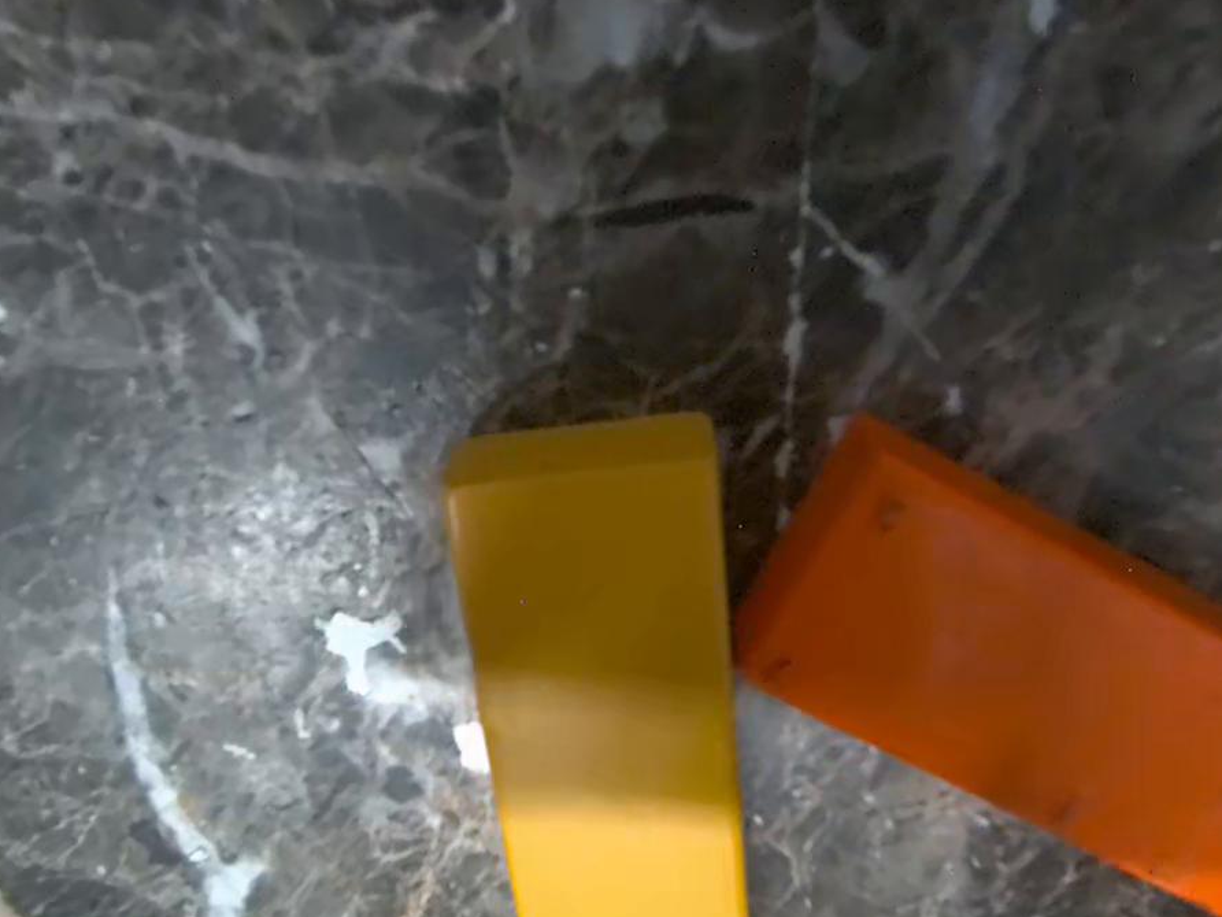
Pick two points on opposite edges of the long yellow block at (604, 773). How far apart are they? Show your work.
Actual size: about 2.8 cm
Edge pixels: (494, 781), (734, 764)
Size in the image = sqrt((734 - 494)^2 + (781 - 764)^2) = 241 px
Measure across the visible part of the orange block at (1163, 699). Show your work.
Actual size: about 3.0 cm
Edge pixels: (1085, 848), (1214, 604)
Size in the image = sqrt((1214 - 1085)^2 + (848 - 604)^2) = 276 px
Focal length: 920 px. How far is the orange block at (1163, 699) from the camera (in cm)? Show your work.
Depth = focal length * actual size / size in the image = 920 * 3.0 / 276 = 10.0 cm
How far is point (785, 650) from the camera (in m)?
0.10
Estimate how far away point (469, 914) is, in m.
0.14
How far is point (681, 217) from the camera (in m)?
0.10
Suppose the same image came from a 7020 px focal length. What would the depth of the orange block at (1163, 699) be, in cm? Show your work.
Depth = focal length * actual size / size in the image = 7020 * 3.0 / 276 = 76.3 cm
